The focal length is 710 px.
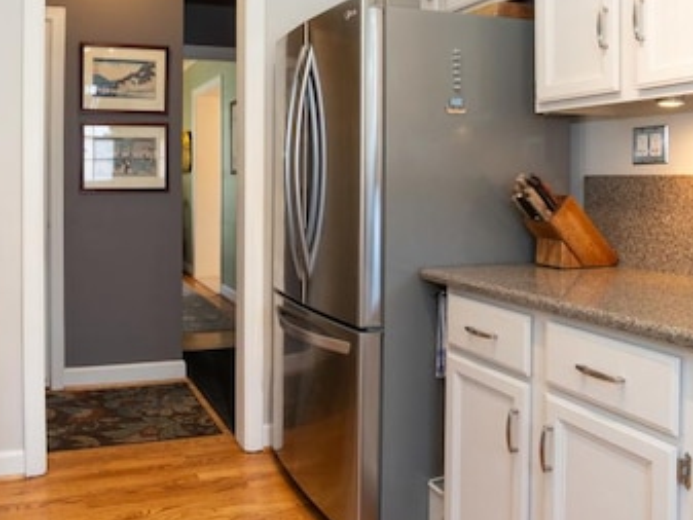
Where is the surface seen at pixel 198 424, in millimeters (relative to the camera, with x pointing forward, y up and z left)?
(3290, -754, 693)

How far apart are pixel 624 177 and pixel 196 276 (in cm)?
613

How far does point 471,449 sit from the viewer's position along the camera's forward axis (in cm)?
204

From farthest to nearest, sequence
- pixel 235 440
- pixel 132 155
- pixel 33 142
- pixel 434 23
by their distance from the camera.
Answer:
1. pixel 132 155
2. pixel 235 440
3. pixel 33 142
4. pixel 434 23

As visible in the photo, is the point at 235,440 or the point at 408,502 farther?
the point at 235,440

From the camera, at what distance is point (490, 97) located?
7.28ft

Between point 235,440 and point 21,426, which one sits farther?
point 235,440

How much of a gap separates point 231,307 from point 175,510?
3.94 m

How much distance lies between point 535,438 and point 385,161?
0.85 metres

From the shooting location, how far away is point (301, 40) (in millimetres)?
2419

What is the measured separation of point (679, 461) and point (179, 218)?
301cm

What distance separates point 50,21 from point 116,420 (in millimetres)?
2058

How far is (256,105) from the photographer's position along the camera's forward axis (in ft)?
9.44

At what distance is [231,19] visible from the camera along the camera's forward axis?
445 cm

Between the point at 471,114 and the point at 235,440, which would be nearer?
the point at 471,114

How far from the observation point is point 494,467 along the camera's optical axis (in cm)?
194

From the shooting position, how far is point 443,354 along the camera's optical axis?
2250mm

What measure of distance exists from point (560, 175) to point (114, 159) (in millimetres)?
2403

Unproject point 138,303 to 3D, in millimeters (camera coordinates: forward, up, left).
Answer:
(3864, -239, 1162)

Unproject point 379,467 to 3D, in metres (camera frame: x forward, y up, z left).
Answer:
(2.22, -0.62, -0.09)

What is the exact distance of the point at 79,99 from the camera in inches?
142

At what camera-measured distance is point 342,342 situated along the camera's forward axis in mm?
2255

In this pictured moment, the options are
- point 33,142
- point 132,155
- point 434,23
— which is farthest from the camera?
point 132,155
